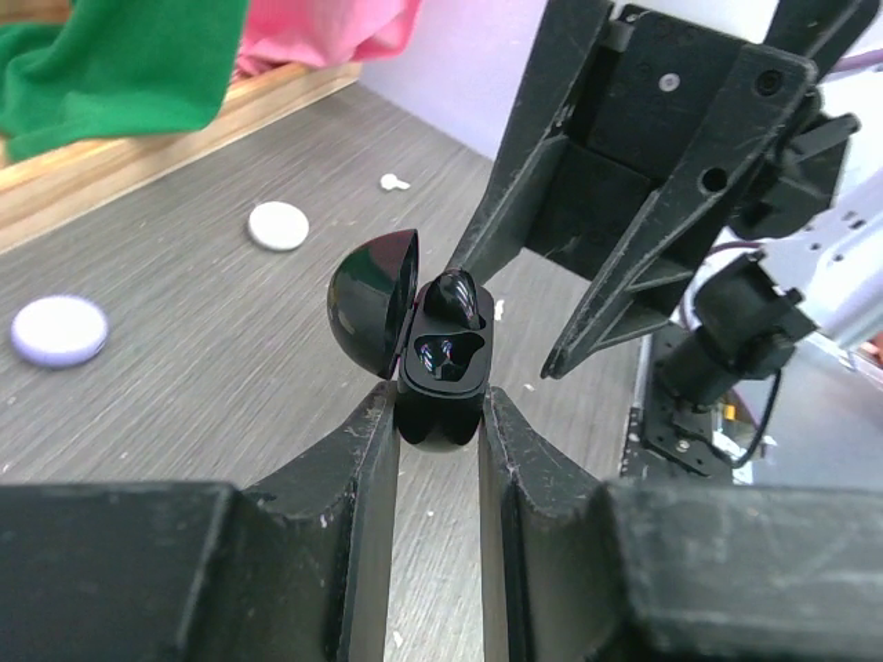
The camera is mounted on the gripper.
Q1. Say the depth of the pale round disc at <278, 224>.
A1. 46.7 centimetres

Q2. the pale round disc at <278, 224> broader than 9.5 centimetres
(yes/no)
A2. no

